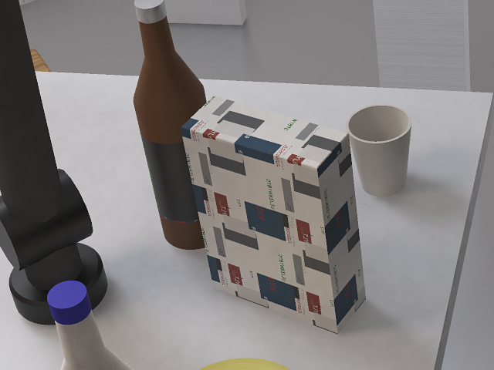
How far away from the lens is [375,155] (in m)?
1.403

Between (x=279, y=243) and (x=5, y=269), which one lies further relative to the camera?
(x=5, y=269)

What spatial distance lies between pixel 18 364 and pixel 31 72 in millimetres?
328

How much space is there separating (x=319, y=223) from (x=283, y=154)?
0.077 m

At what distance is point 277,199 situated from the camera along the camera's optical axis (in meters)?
1.216

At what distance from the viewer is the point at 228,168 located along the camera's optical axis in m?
1.230

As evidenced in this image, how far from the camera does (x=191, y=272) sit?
54.89 inches

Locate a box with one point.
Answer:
(277, 210)

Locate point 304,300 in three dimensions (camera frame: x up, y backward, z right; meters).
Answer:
(-0.117, -1.288, 0.058)

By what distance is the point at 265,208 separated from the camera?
1.234m

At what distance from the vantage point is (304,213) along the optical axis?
1.206m

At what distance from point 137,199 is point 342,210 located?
1.182 ft

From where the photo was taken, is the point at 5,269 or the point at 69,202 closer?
the point at 69,202

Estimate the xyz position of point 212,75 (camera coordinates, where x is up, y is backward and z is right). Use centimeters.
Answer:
(29.0, -336.8, -9.1)

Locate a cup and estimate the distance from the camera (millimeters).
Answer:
(382,156), 1404 millimeters

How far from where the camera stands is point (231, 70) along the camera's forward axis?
132.94 inches

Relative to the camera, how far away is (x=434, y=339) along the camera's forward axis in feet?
4.164

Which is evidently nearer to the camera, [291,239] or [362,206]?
[291,239]

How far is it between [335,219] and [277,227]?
0.061m
